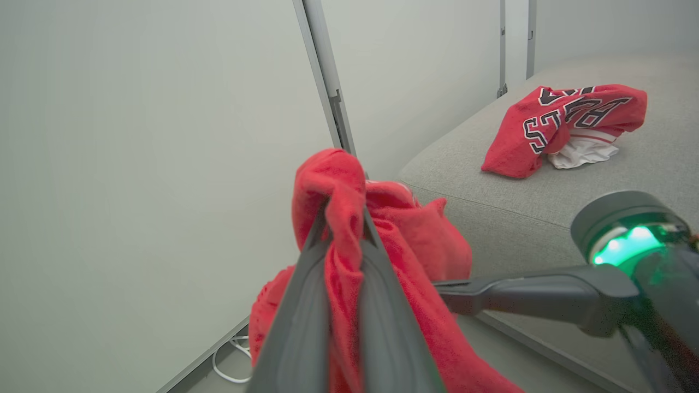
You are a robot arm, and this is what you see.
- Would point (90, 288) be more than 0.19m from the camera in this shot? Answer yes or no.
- yes
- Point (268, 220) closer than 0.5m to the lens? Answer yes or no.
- no
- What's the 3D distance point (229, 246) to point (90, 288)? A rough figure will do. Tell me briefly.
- My estimate is 0.25m.
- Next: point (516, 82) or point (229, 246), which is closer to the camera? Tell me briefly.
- Point (229, 246) is closest.
